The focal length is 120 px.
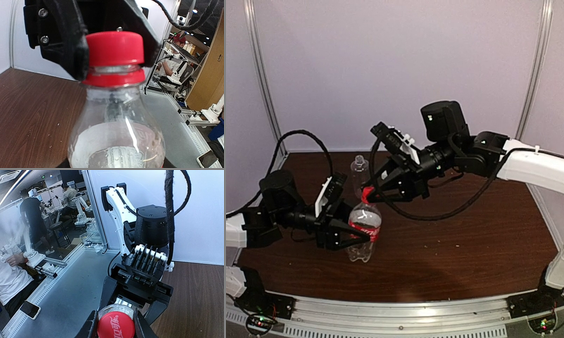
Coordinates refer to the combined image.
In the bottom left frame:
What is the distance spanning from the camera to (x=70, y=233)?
3302 mm

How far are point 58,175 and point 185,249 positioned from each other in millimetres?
4355

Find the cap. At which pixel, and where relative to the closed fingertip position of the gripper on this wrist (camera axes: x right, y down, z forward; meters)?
(115, 325), offset (0.000, -0.001, -0.016)

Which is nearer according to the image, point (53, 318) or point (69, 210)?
point (53, 318)

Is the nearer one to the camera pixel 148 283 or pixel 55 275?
pixel 148 283

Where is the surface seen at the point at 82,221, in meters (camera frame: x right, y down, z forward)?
(-0.341, -0.346, 1.251)

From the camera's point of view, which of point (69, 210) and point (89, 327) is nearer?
point (89, 327)

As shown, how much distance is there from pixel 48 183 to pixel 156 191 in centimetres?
412.1

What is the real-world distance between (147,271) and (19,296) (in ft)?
3.380

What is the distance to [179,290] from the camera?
1.439 feet

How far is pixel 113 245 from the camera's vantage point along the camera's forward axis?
0.773 m

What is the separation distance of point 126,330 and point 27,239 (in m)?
1.000

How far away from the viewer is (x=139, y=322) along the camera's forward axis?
7.2cm

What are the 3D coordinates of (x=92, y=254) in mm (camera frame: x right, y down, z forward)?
(-139, 10, 786)

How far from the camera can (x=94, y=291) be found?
53.6cm

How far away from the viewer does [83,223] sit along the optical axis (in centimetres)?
124.5

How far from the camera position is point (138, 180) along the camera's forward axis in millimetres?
464

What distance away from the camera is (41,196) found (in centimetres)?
264.7
